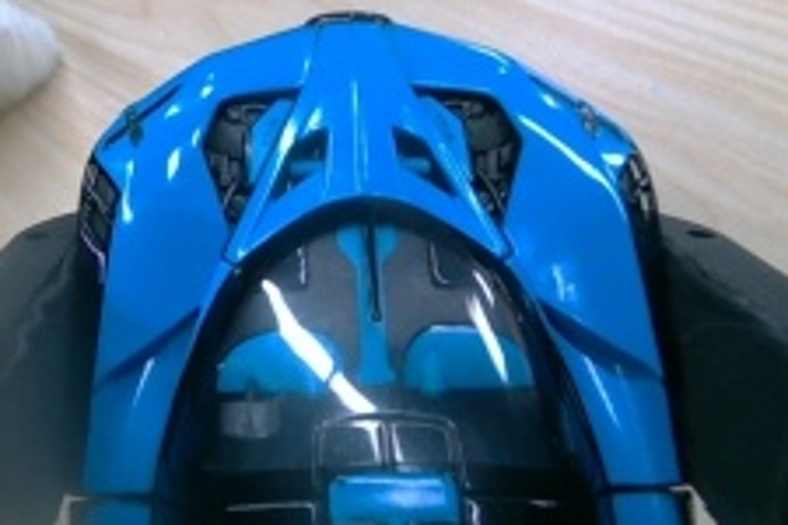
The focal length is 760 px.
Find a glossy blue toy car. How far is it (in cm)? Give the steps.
Location: (379, 460)
Endpoints: (99, 323), (649, 323)
Apparent size = 649 − 99 = 550 px
Real size ≈ 5.3 cm
Distance from the camera = focal length × real size / apparent size = 760 × 5.3 / 550 = 7.3 cm
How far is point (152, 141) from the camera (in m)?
0.080
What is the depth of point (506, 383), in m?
0.070
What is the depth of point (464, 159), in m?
0.077
